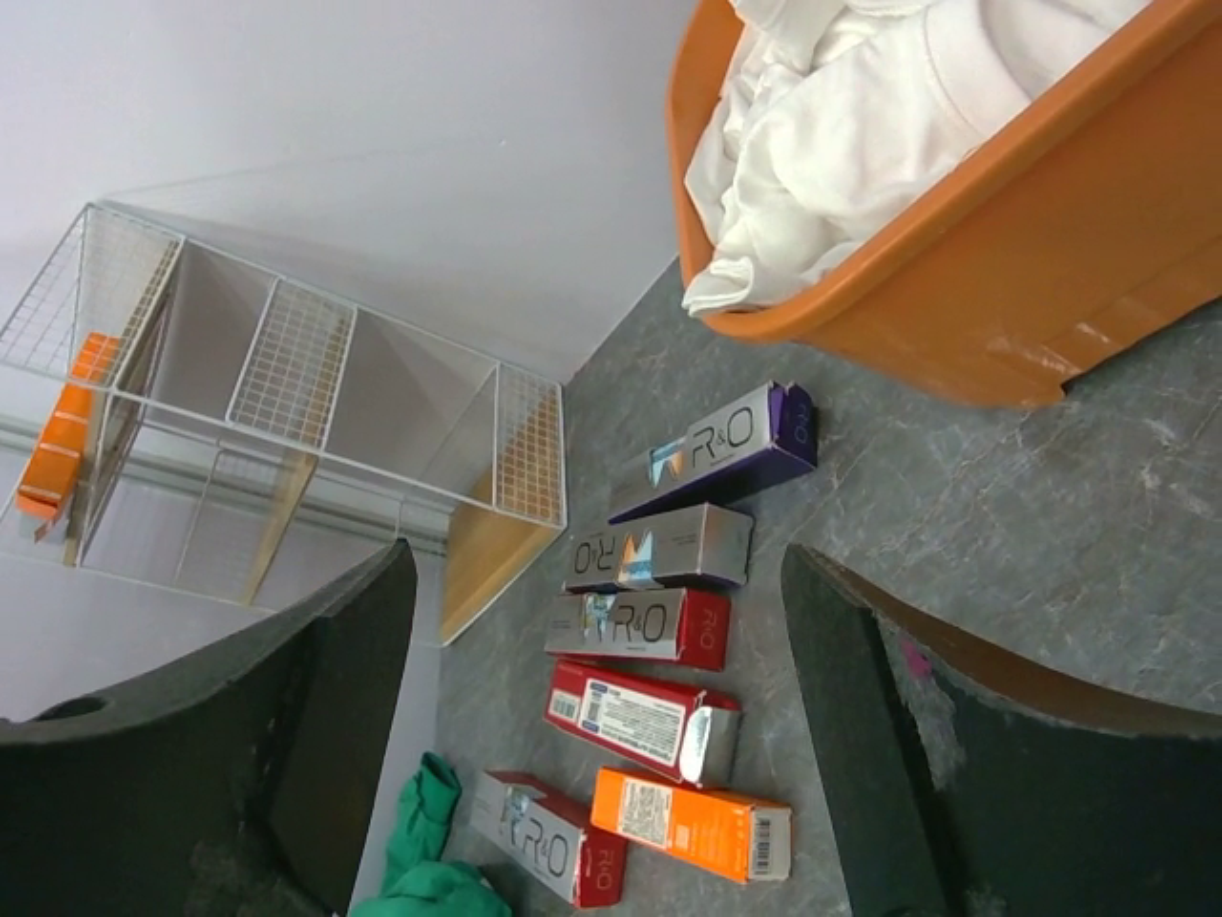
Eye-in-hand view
Q1. Going by the photo, to move the orange toothpaste carton at (732, 835) to where the green cloth at (422, 887) is, would you go right or left?
A1. left

Q2. is the orange toothpaste carton at (732, 835) less than 2.3 centimeters across
Yes or no?
A2. no

Q3. Does the orange toothpaste carton at (732, 835) lie farther from the camera than the green cloth at (422, 887), or closer to it?
A3. closer

Q4. Horizontal position check: is the green cloth at (422, 887) right or left of the red toothpaste carton at (673, 726) in the image?
A4. left

